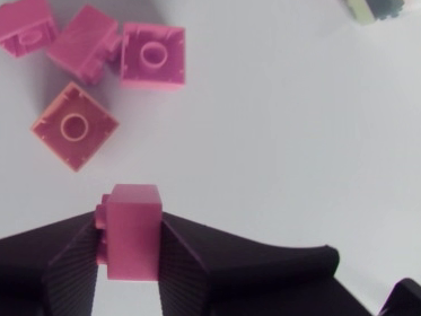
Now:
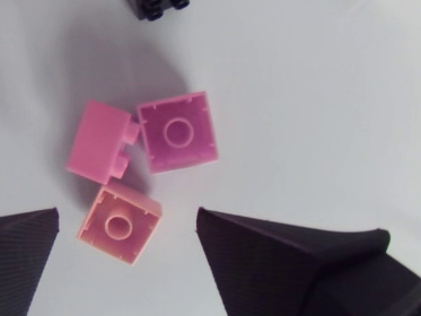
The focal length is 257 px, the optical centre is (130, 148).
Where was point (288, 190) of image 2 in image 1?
[244, 152]
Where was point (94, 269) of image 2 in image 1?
[34, 186]
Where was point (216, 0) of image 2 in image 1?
out of view
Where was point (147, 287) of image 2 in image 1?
hidden
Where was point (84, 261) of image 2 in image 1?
[26, 174]
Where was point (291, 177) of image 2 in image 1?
[249, 141]
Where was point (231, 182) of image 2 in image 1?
[191, 126]
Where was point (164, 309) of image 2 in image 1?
hidden
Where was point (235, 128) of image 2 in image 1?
[203, 78]
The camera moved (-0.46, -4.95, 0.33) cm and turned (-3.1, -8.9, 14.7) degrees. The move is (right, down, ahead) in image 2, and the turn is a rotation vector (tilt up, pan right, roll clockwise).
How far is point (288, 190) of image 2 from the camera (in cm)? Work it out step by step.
Match in image 1: (244, 152)
Lens distortion: too large to triangulate
Estimated depth ~ 12.9 cm
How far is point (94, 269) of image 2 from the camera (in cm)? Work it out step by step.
Match in image 1: (34, 186)
Lens distortion: too large to triangulate
Estimated depth ~ 14.5 cm
